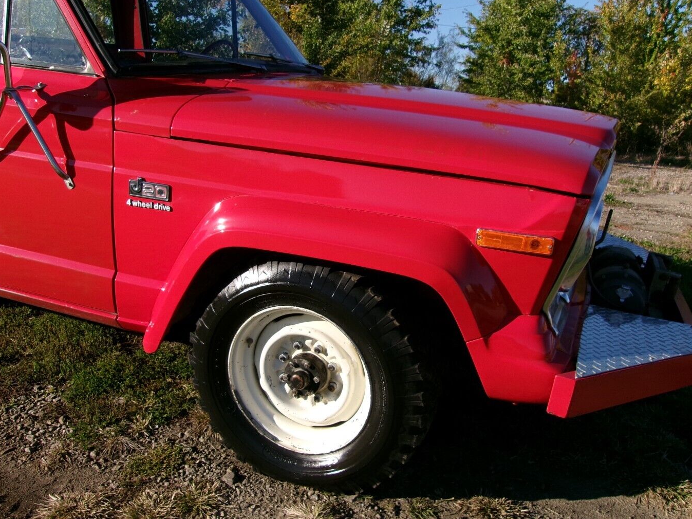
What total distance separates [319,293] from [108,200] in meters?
0.98

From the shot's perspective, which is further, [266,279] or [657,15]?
[657,15]

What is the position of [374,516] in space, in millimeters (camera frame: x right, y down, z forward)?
(108, 983, 2354)

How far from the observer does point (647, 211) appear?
8185 mm

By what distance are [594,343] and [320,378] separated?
3.48ft

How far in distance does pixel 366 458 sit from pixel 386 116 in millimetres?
1298

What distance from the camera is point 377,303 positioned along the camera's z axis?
215cm

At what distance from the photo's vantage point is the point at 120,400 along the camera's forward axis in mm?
2972

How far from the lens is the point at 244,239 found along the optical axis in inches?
86.9

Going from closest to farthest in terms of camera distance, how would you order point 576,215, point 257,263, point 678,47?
point 576,215 < point 257,263 < point 678,47

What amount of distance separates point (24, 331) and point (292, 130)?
2.25 m

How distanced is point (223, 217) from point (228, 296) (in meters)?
0.30

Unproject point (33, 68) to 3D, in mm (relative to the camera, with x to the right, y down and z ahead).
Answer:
(-1330, -815, 2638)

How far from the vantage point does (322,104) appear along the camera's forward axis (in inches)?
98.0

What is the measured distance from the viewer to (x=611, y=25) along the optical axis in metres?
14.6

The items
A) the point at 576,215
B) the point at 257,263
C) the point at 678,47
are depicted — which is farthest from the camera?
the point at 678,47

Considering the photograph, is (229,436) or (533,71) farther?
(533,71)

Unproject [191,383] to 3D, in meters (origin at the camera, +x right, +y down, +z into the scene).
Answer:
(-0.79, 0.63, 3.14)

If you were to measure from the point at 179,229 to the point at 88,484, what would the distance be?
1066mm

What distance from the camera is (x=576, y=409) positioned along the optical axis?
213 cm

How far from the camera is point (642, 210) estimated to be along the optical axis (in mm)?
8232

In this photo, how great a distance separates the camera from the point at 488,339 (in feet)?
6.89
